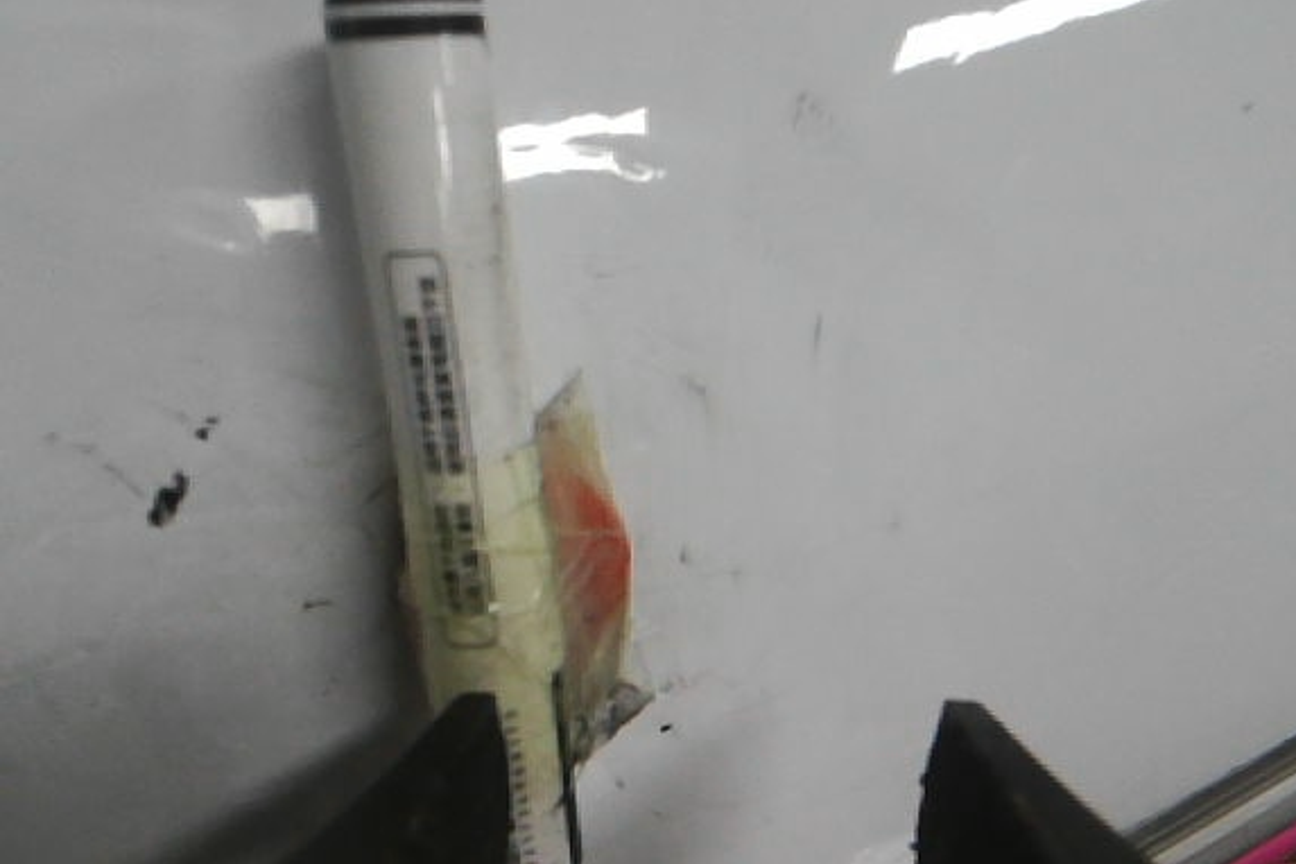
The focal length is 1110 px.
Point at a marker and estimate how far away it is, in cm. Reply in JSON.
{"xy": [403, 19], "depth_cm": 9.6}
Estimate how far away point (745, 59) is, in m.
0.134
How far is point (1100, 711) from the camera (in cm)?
20.1
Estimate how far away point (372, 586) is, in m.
0.132
